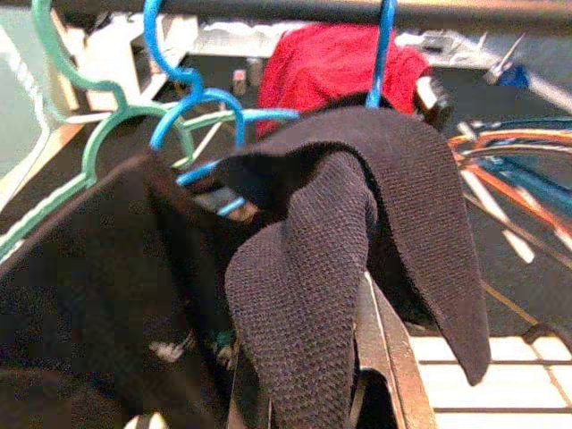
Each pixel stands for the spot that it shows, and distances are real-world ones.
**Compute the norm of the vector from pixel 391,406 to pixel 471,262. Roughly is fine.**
Roughly 60 mm.

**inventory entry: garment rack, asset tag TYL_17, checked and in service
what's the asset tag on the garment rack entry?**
the asset tag is TYL_17.

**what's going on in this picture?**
a close-up of a clothes rail with plastic hangers and dark fabric hanging in front of a cluttered room.

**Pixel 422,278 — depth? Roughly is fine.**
Roughly 100 mm.

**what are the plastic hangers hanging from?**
they're hanging from the horizontal bar across the top.

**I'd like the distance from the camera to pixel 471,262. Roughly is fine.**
Roughly 106 mm.

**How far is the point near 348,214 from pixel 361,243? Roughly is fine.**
Roughly 7 mm.

